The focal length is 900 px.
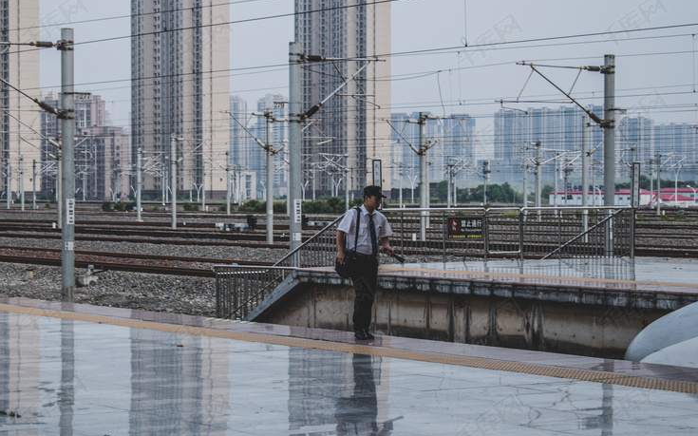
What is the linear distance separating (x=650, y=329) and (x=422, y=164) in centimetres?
2665

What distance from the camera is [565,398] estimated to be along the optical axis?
688 cm

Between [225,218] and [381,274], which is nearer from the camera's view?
[381,274]

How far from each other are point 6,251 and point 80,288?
11.7 metres

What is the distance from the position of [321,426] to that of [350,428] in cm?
21

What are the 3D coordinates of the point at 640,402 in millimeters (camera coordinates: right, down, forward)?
(2175, 1375, 6702)

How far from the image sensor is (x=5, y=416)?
20.4 ft

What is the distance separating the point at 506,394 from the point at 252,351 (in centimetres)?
323

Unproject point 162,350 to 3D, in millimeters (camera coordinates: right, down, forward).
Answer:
(-1944, 1389, 9380)

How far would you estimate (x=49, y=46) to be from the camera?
1831 centimetres

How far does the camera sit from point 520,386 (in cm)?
744

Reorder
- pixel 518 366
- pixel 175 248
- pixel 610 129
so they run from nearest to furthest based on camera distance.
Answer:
pixel 518 366, pixel 610 129, pixel 175 248

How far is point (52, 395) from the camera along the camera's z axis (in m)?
7.00

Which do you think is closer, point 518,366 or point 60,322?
point 518,366

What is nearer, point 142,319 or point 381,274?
point 142,319

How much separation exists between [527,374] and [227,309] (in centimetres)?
1015

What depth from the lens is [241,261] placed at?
83.0 feet

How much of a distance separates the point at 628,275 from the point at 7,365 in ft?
31.6

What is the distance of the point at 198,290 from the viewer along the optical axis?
2165 cm

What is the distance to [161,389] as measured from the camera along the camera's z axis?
23.7ft

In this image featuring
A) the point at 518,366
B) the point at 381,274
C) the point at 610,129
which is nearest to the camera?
the point at 518,366

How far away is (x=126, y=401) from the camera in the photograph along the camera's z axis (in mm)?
6802

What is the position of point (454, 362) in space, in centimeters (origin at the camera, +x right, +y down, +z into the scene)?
(102, 140, 872)
